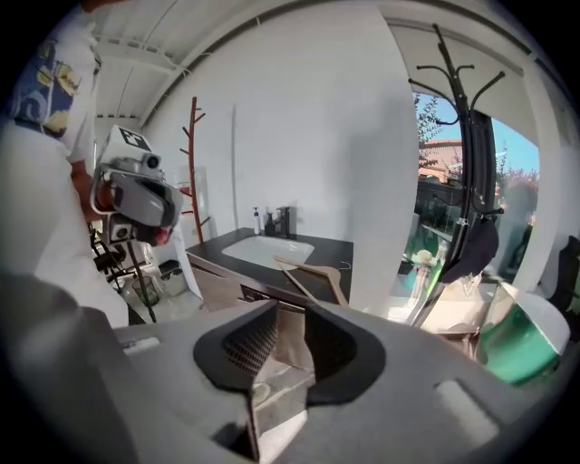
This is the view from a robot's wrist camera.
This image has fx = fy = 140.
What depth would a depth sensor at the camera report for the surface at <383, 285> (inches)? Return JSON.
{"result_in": 27.8}
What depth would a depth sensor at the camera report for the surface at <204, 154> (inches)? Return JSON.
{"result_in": 39.8}
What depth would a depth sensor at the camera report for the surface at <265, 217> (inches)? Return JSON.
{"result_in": 33.4}
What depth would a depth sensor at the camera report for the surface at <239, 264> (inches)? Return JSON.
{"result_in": 20.4}
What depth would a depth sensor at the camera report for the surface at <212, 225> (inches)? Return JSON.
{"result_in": 47.4}
